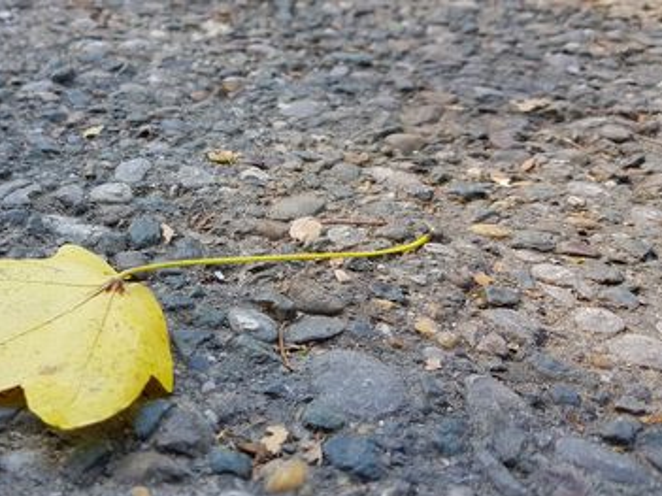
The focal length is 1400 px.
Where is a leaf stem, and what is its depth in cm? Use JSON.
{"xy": [274, 257], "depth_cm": 33.1}
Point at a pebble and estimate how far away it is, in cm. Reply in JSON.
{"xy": [355, 385], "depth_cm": 29.1}
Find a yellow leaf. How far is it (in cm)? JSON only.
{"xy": [44, 338], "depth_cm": 28.4}
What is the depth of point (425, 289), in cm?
32.5
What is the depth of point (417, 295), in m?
0.323
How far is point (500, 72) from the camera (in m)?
0.464
